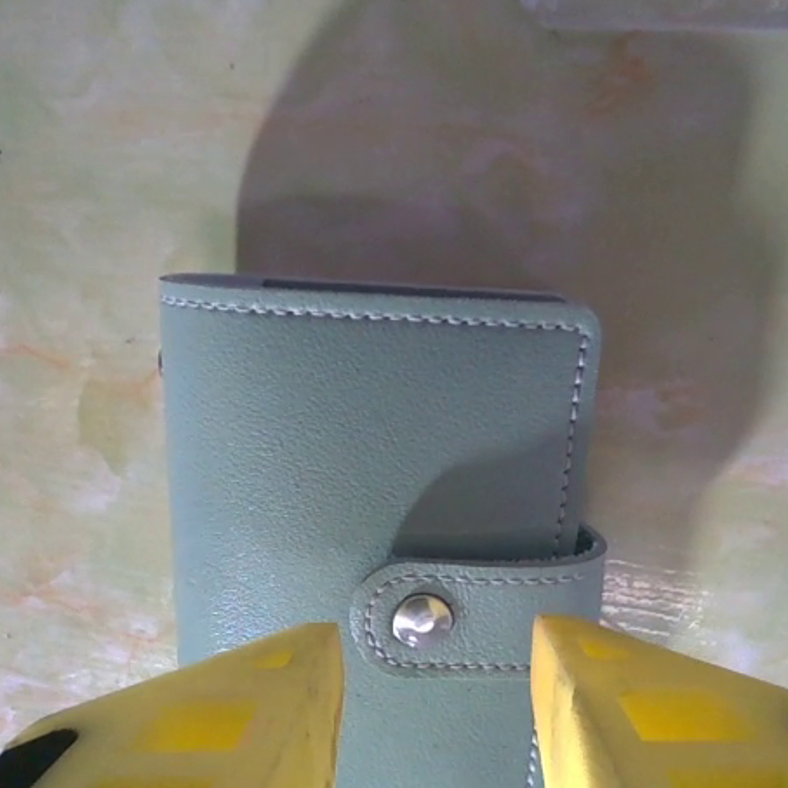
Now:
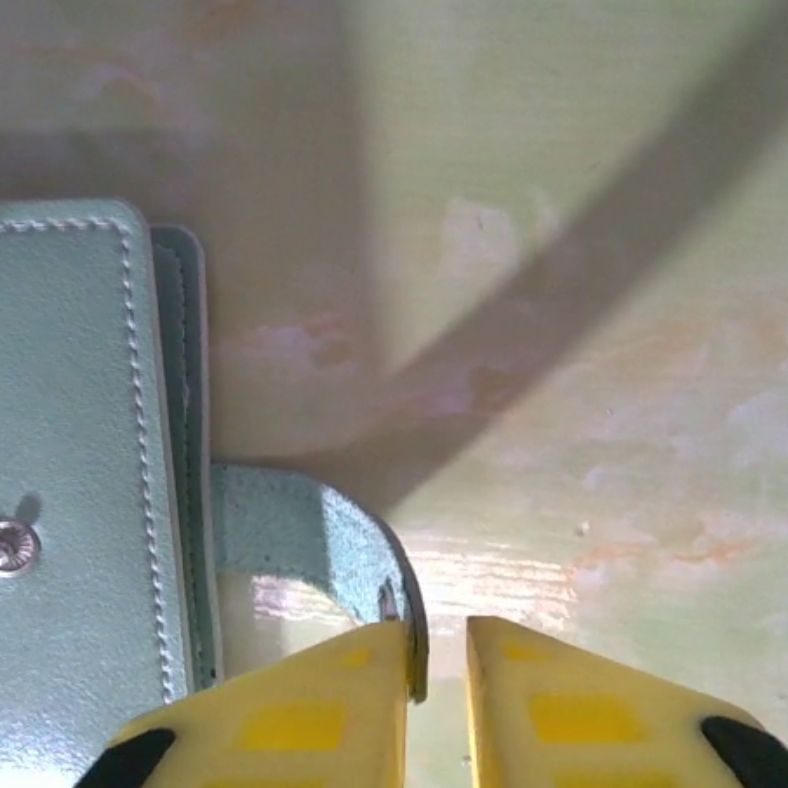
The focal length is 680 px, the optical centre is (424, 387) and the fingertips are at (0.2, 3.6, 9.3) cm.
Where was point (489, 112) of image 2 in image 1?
out of view
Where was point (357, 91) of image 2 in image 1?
[740, 169]
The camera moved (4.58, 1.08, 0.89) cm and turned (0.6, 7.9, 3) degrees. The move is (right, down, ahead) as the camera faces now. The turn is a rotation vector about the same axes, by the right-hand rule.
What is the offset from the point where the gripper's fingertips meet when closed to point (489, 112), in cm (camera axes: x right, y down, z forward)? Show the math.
Same point in image 1: out of view, so can't triangulate
Depth ≈ 11.1 cm
Right of the camera = (x − centre x) × depth / focal length = (489 − 424) × 11.1 / 680 = 1.1 cm
Down from the camera = (y − centre y) × depth / focal length = (112 − 387) × 11.1 / 680 = -4.5 cm
From the fingertips = (right, down, depth) − fingertips = (1.1, -4.5, 11.1) − (0.2, 3.6, 9.3) = (0.9, -8.1, 1.8) cm
Between the fingers? no
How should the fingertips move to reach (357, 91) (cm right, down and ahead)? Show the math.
Same point in image 1: (740, 169)
Lens distortion: small
Corrected for the turn = (740, 169) rotated by (-0.6, -7.9, -3) degrees = (621, 175)
Disparity in x = 621 − 357 = 264 px
Pixels from centre = 621 − 424 = 197 px
Depth = (focal length × move right − pixels from centre × move ahead) / disparity = (680 × 4.58 − 197 × 0.89) / 264 = (3114.4 − 175.33) / 264 = 2939.07 / 264 = 11.1 cm
Right of the camera = (x − centre x) × depth / focal length = (357 − 424) × 11.1 / 680 = -1.1 cm
Down from the camera = (y − centre y) × depth / focal length = (91 − 387) × 11.1 / 680 = -4.8 cm
From the fingertips = (right, down, depth) − fingertips = (-1.1, -4.8, 11.1) − (0.2, 3.6, 9.3) = (-1.3, -8.4, 1.8) cm
Between the fingers? no
